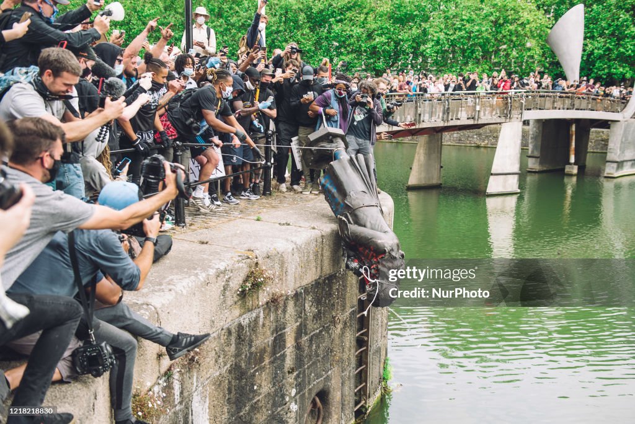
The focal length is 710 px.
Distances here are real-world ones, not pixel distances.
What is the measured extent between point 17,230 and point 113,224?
95 cm

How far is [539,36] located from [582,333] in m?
29.8

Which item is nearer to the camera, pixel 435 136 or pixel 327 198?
pixel 327 198

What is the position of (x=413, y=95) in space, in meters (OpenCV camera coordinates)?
(3.20, -3.88, 23.56)

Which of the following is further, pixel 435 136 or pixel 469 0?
pixel 469 0

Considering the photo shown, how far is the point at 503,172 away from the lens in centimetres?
2711

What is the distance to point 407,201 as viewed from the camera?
24781mm

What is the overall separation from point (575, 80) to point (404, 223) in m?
18.3

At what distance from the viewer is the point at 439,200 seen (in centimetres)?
2533

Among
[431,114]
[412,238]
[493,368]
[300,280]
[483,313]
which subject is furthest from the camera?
[431,114]

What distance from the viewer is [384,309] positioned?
30.2 feet

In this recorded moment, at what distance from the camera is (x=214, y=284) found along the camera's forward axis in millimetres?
5477

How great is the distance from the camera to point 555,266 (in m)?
17.1

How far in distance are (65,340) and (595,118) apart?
3216cm

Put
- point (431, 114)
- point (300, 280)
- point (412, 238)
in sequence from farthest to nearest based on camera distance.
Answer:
point (431, 114), point (412, 238), point (300, 280)

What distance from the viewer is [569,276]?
16.3m

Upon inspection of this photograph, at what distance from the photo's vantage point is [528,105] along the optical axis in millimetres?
28359

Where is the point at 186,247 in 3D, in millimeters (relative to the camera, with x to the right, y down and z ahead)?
(-1140, 304, 6160)

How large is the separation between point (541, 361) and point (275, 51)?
675cm

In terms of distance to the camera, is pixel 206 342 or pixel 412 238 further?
pixel 412 238

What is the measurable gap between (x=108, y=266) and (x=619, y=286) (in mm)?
14292

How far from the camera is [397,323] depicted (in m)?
13.1

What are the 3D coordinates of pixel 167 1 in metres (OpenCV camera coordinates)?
(-7.77, -10.92, 36.78)
